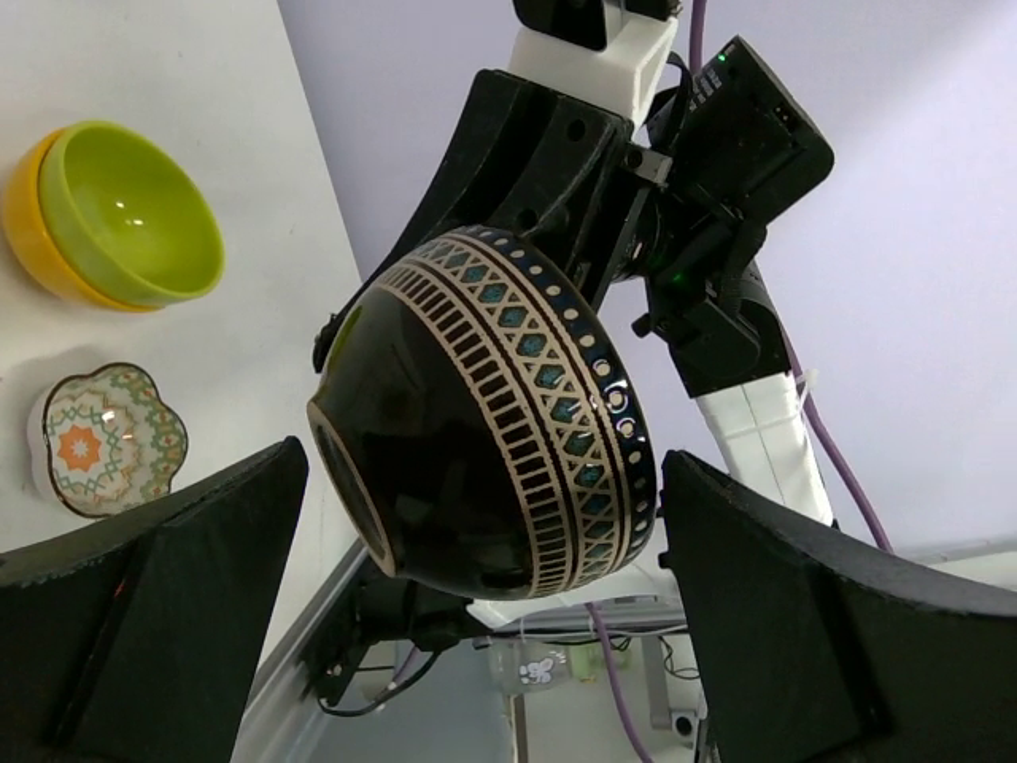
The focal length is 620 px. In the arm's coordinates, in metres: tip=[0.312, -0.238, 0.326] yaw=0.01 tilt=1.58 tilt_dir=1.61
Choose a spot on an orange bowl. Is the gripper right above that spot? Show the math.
Orange bowl: pixel (29, 239)
Spot straight below the gripper: (481, 459)
Gap right in the picture ~ -0.015 m
Gap up in the picture ~ 0.187 m
Picture right, in the arm's axes = (cos(yaw), sin(yaw)) = (cos(0.01), sin(0.01)) = (1.000, 0.010)
Picture up, in the arm's axes = (-sin(yaw), cos(yaw)) = (-0.010, 1.000)
Move = gap right * picture right + gap up * picture up = -0.015 * (1.000, 0.010) + 0.187 * (-0.010, 1.000) = (-0.017, 0.187) m
Goal = tip + move = (0.312, -0.238) + (-0.017, 0.187) = (0.295, -0.051) m
Distance to move = sqrt((-0.017)**2 + 0.187**2) = 0.188 m
Lined up (within 0.02 m)? 0.188 >= 0.02, so no
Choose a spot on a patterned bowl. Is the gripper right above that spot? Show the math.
Patterned bowl: pixel (107, 444)
Spot straight below the gripper: (481, 459)
Gap right in the picture ~ 0.103 m, ignoring height (the point only appears left of the landing spot because of the viewpoint)
Gap up in the picture ~ 0.144 m
Picture right, in the arm's axes = (cos(yaw), sin(yaw)) = (cos(0.01), sin(0.01)) = (1.000, 0.010)
Picture up, in the arm's axes = (-sin(yaw), cos(yaw)) = (-0.010, 1.000)
Move = gap right * picture right + gap up * picture up = 0.103 * (1.000, 0.010) + 0.144 * (-0.010, 1.000) = (0.102, 0.145) m
Goal = tip + move = (0.312, -0.238) + (0.102, 0.145) = (0.414, -0.093) m
Distance to move = sqrt(0.102**2 + 0.145**2) = 0.177 m
Lined up (within 0.02 m)? 0.177 >= 0.02, so no
